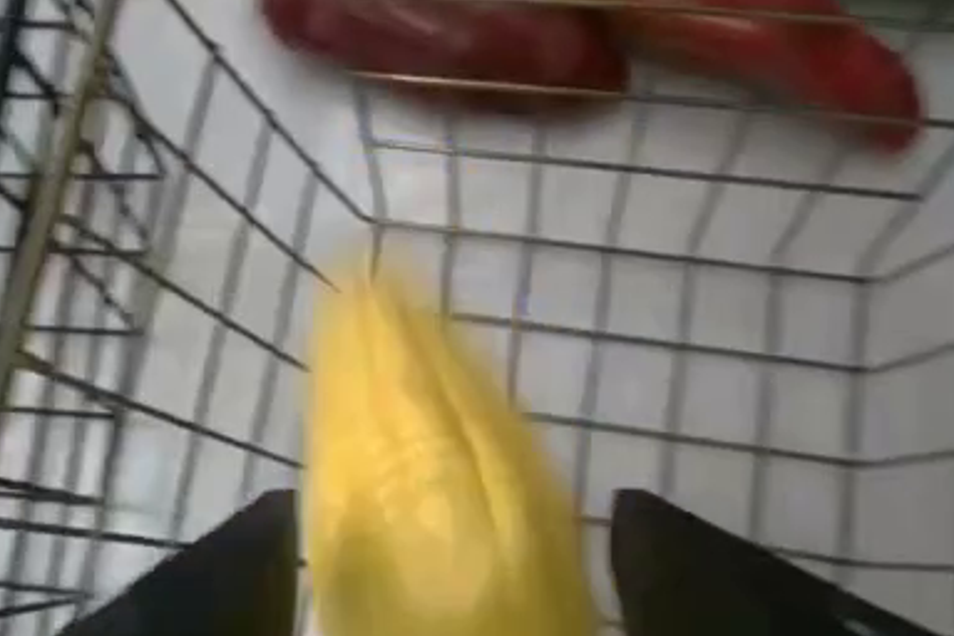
Input: fingertips—the corn at [433, 532] distance? Measure in inches. Leave out the unit.
Output: 1.5
